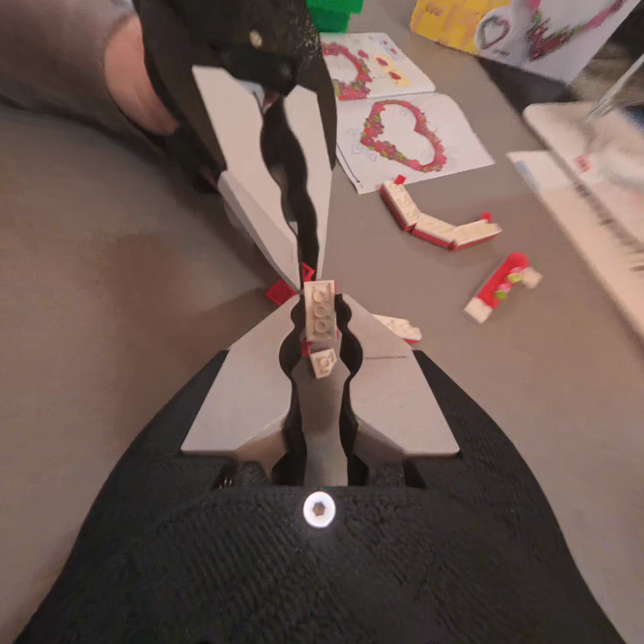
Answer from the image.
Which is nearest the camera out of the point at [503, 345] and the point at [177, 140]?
the point at [177, 140]

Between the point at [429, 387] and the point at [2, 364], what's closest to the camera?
the point at [429, 387]

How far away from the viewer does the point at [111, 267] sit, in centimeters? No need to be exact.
18 cm

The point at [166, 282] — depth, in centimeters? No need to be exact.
18 cm

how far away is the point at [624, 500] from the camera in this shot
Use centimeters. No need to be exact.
17 cm

